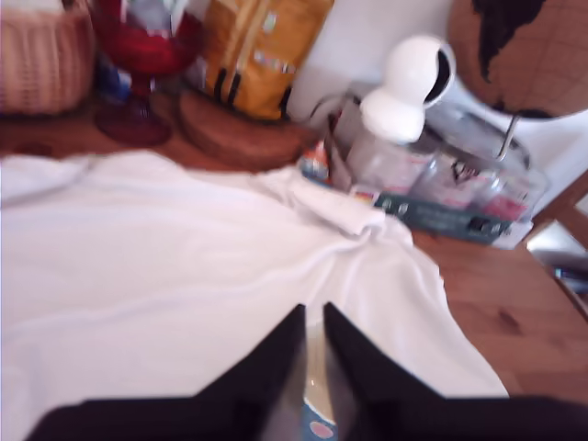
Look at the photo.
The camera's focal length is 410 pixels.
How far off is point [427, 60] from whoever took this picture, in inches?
Around 22.5 inches.
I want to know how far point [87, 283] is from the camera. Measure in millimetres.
Around 376 millimetres.
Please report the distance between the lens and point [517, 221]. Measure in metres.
Around 0.723 metres.
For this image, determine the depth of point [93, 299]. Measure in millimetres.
Around 364 millimetres.
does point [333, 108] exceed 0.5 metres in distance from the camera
Yes.
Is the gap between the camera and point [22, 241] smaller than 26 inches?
Yes.
